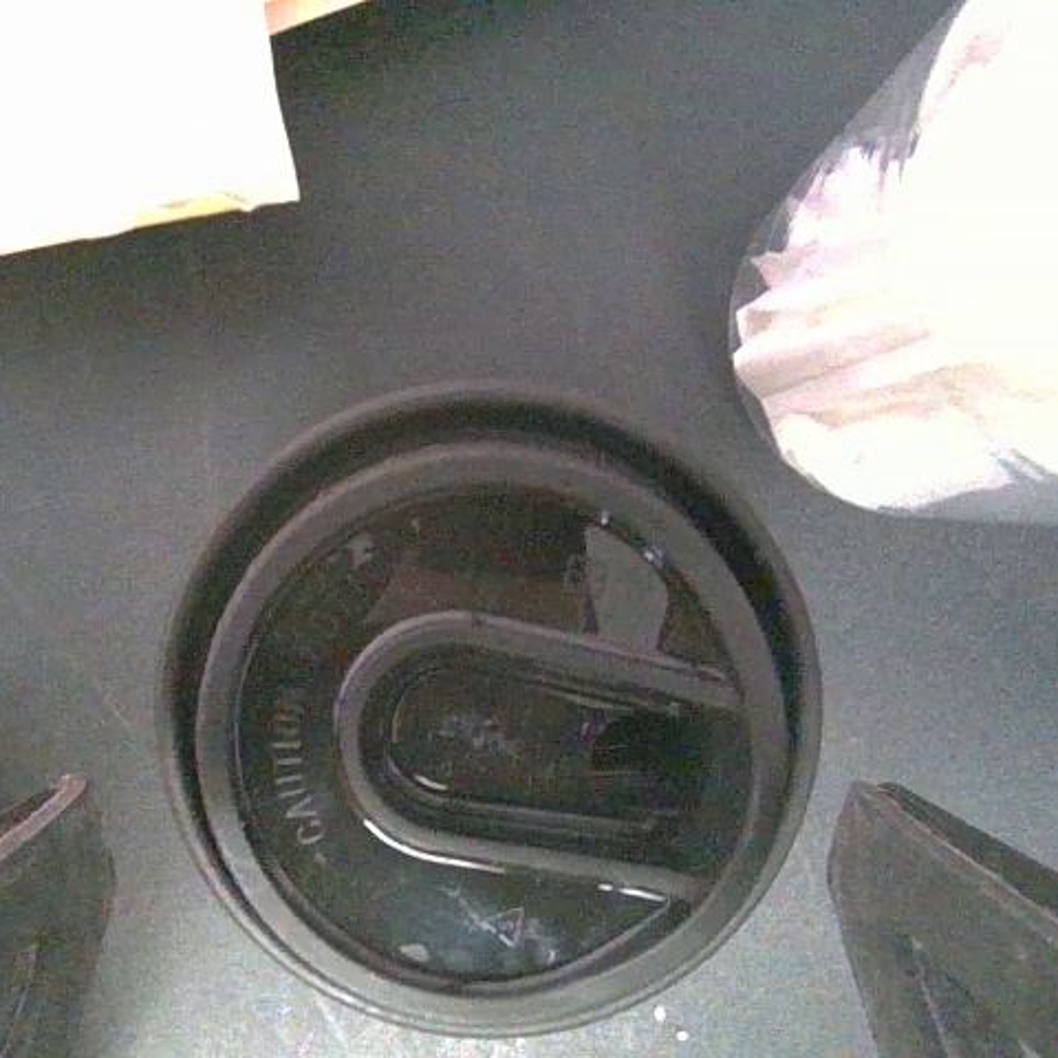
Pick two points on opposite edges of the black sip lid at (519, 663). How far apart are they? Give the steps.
True size ≈ 7.9 cm
Endpoints: (328, 990), (648, 444)
Apparent size = sqrt((648 - 328)^2 + (990 - 444)^2) = 633 px
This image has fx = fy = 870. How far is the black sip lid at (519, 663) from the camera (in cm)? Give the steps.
Distance = focal length * true size / apparent size = 870 * 7.9 / 633 = 10.9 cm
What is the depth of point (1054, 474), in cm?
11.1
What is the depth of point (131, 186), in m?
0.17
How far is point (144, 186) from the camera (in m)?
0.17
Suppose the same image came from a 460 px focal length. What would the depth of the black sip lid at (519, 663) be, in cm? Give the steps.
Distance = focal length * true size / apparent size = 460 * 7.9 / 633 = 5.7 cm
